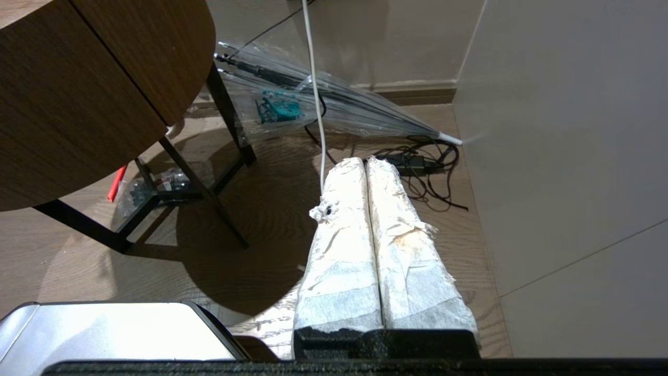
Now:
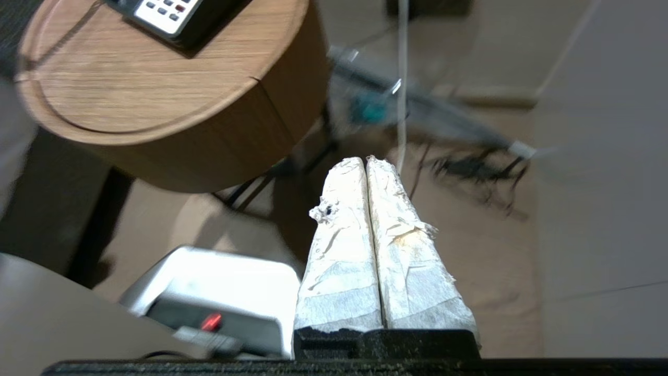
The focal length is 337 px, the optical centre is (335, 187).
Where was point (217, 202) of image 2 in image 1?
[102, 247]
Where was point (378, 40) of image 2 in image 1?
[281, 28]
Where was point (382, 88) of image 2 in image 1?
[292, 84]
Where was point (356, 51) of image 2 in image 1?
[257, 45]
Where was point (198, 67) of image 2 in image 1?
out of view
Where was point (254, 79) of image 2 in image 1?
out of view
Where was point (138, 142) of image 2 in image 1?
out of view
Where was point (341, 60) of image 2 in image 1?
[241, 54]
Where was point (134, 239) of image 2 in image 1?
out of view
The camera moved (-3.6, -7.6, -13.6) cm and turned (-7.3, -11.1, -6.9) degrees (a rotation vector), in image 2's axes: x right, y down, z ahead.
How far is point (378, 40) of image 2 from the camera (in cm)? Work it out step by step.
In image 1: (281, 28)
Lens distortion: small
With the camera's turn undone = (281, 28) rotated by (7.3, 11.1, 6.9) degrees = (369, -29)
Disparity in y = -29 - 40 = -69 px
Pixels from centre = -29 - 187 = -216 px
Depth = (focal length * move down - pixels from centre * move ahead) / disparity = (337 * (-7.6) - (-216) * (-13.6)) / (-69) = (-2561.2 - 2937.6) / (-69) = -5498.8 / (-69) = 79.7 cm
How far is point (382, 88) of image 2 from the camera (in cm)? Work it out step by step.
In image 1: (292, 84)
Lens distortion: small
With the camera's turn undone = (292, 84) rotated by (7.3, 11.1, 6.9) degrees = (373, 34)
Disparity in y = 34 - 88 = -54 px
Pixels from centre = 34 - 187 = -153 px
Depth = (focal length * move down - pixels from centre * move ahead) / disparity = (337 * (-7.6) - (-153) * (-13.6)) / (-54) = (-2561.2 - 2080.8) / (-54) = -4642 / (-54) = 86.0 cm
